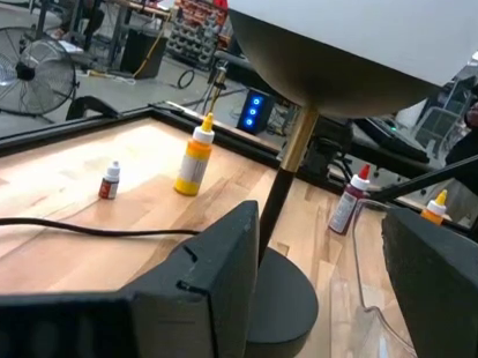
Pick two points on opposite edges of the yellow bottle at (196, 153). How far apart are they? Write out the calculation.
True size ≈ 13.2 cm
Edge pixels: (184, 194), (210, 113)
Size in pixels = √((210 − 184)² + (194 − 113)²) = 85 px
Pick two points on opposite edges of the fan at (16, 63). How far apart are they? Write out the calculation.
True size ≈ 47.0 cm
Edge pixels: (15, 28), (19, 114)
Size in pixels = √((19 − 15)² + (114 − 28)²) = 86 px
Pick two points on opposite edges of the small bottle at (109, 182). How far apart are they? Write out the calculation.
True size ≈ 4.8 cm
Edge pixels: (106, 198), (114, 162)
Size in pixels = √((114 − 106)² + (198 − 162)²) = 37 px
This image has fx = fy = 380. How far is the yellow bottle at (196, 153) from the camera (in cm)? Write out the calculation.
Depth = focal length × true size ÷ size in pixels = 380 × 13.2 ÷ 85 = 59.0 cm
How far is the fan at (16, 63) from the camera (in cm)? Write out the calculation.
Depth = focal length × true size ÷ size in pixels = 380 × 47.0 ÷ 86 = 207.7 cm
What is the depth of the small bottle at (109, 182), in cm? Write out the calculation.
Depth = focal length × true size ÷ size in pixels = 380 × 4.8 ÷ 37 = 49.3 cm
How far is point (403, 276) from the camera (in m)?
0.09
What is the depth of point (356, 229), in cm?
65.4
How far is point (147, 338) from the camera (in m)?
0.04
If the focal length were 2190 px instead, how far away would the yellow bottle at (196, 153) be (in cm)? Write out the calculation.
Depth = focal length × true size ÷ size in pixels = 2190 × 13.2 ÷ 85 = 340.1 cm
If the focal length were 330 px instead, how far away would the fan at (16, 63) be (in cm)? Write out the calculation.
Depth = focal length × true size ÷ size in pixels = 330 × 47.0 ÷ 86 = 180.3 cm
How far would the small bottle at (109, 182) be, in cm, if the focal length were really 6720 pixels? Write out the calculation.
Depth = focal length × true size ÷ size in pixels = 6720 × 4.8 ÷ 37 = 871.8 cm
